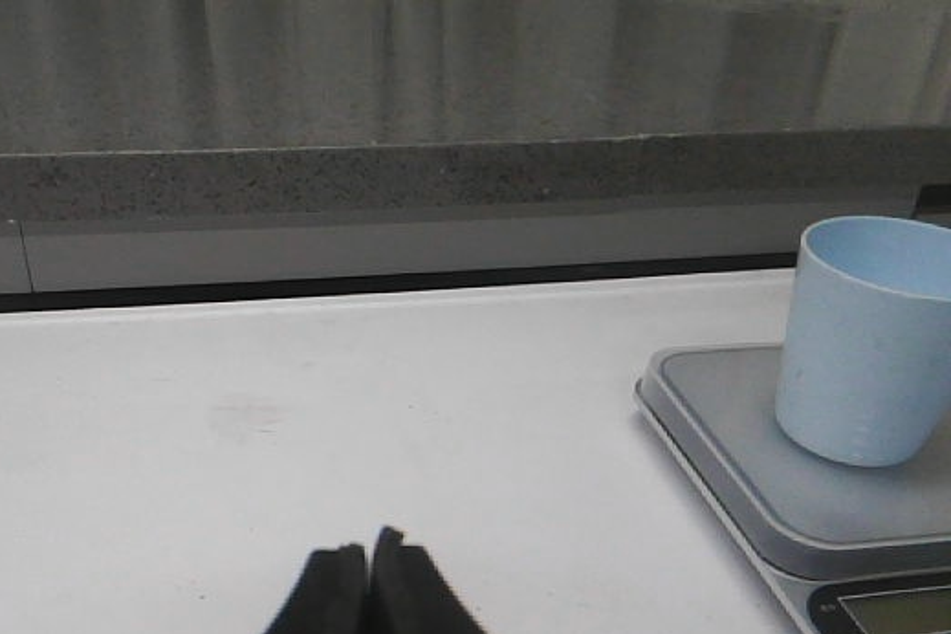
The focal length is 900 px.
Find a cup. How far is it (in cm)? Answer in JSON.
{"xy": [863, 393], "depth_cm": 34.5}
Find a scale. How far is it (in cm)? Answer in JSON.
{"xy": [847, 541], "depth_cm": 33.4}
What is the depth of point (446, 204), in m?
0.546
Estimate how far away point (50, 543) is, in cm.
37.5
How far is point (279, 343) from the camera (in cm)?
52.0
